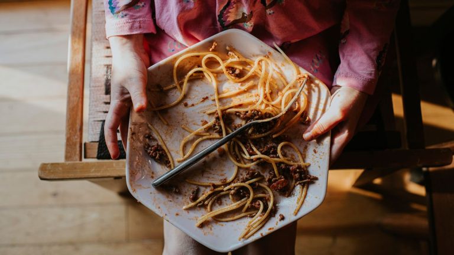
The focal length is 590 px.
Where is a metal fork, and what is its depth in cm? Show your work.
Location: (221, 142)
Opposite edges: (152, 185), (307, 78)
Span in pixels = √((307 − 152)² + (185 − 78)²) = 188 px
Actual span ≈ 19.3 cm
Depth = focal length × actual span / span in pixels = 590 × 19.3 / 188 = 60.6 cm
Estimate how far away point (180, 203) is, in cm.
61.3
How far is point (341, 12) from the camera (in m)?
0.661
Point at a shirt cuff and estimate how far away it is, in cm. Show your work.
Location: (129, 27)
Opposite edges: (106, 29), (153, 25)
Span in pixels = √((153 − 106)² + (29 − 25)²) = 47 px
Actual span ≈ 5.2 cm
Depth = focal length × actual span / span in pixels = 590 × 5.2 / 47 = 65.3 cm
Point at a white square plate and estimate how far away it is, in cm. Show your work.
Location: (214, 162)
Opposite edges: (129, 190), (328, 94)
Span in pixels = √((328 − 129)² + (190 − 94)²) = 221 px
Actual span ≈ 23.2 cm
Depth = focal length × actual span / span in pixels = 590 × 23.2 / 221 = 61.9 cm
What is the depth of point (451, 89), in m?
0.691
